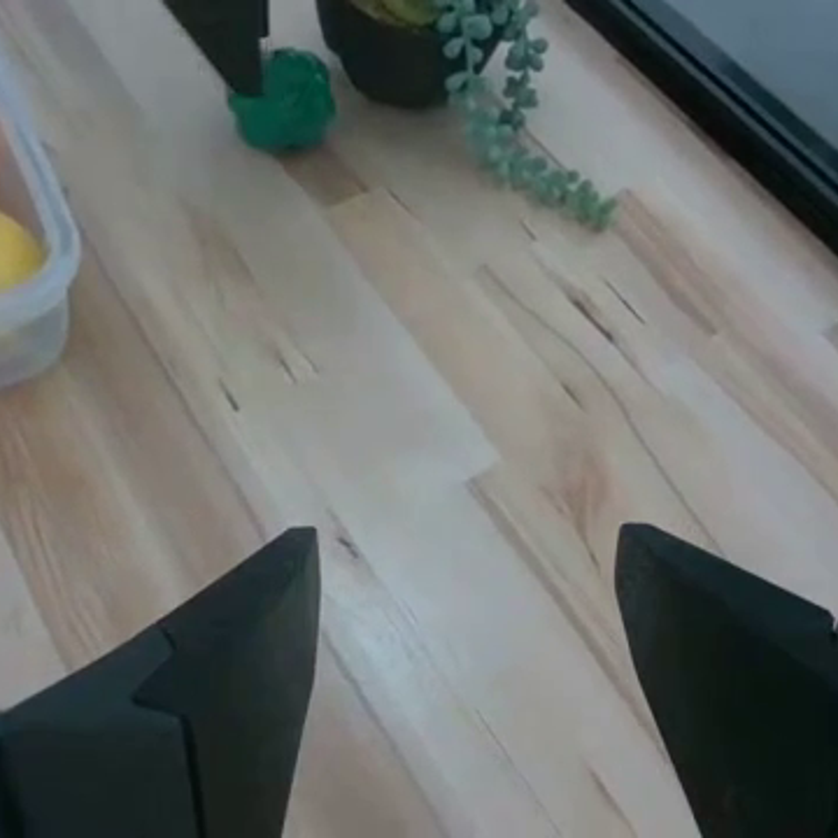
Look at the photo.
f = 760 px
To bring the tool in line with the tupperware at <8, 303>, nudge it left.
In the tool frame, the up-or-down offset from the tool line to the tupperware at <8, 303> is 9 millimetres up.
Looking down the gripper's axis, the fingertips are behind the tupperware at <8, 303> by 132 millimetres.
